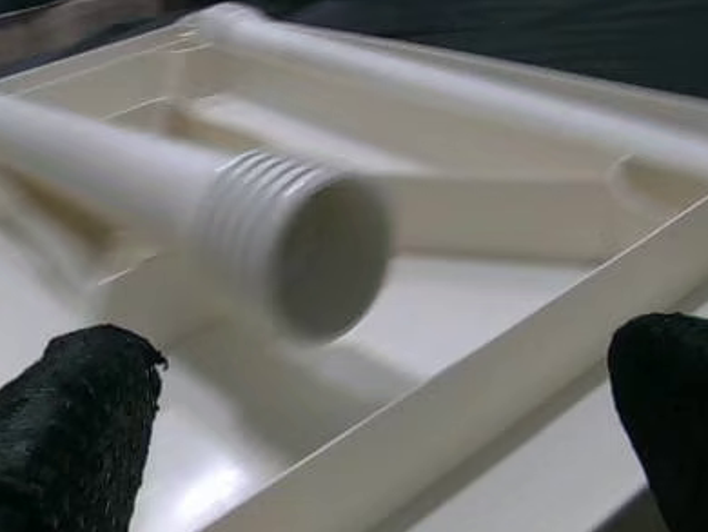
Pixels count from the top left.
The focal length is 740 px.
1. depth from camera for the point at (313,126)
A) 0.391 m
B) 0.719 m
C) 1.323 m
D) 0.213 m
A) 0.391 m
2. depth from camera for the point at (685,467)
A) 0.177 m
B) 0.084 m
B) 0.084 m
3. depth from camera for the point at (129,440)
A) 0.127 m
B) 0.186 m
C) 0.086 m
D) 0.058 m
C) 0.086 m
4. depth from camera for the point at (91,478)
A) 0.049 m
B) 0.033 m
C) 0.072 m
C) 0.072 m
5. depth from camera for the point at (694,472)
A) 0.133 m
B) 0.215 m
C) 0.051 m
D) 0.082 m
D) 0.082 m
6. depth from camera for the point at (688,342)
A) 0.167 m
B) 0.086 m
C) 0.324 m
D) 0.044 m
B) 0.086 m
